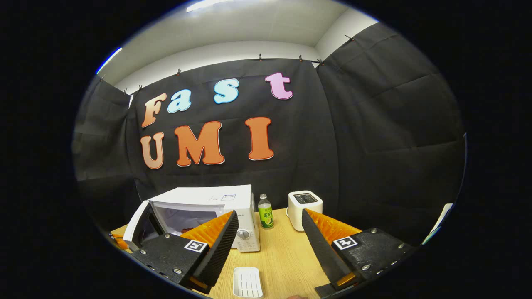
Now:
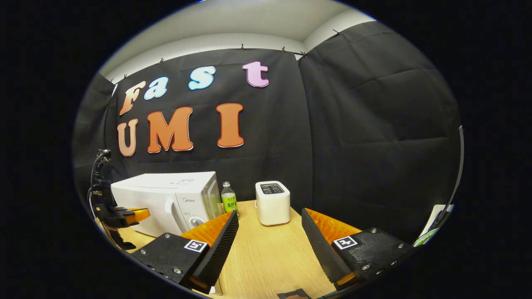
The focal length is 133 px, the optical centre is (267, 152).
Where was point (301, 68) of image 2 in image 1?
[321, 77]
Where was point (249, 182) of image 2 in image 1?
[282, 192]
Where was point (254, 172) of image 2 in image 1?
[286, 182]
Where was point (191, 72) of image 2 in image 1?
[214, 85]
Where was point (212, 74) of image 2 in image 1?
[236, 87]
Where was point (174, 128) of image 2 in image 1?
[204, 143]
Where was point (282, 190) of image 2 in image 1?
[314, 199]
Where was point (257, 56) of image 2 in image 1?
[277, 67]
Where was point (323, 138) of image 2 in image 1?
[347, 146]
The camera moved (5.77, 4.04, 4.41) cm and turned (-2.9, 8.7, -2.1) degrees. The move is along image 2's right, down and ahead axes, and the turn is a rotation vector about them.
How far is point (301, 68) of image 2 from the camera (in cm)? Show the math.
Same point in image 1: (321, 77)
Lens distortion: too large to triangulate
Estimated depth ≈ 92.9 cm
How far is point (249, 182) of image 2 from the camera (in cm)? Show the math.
Same point in image 1: (282, 192)
Lens distortion: too large to triangulate
Estimated depth ≈ 77.9 cm
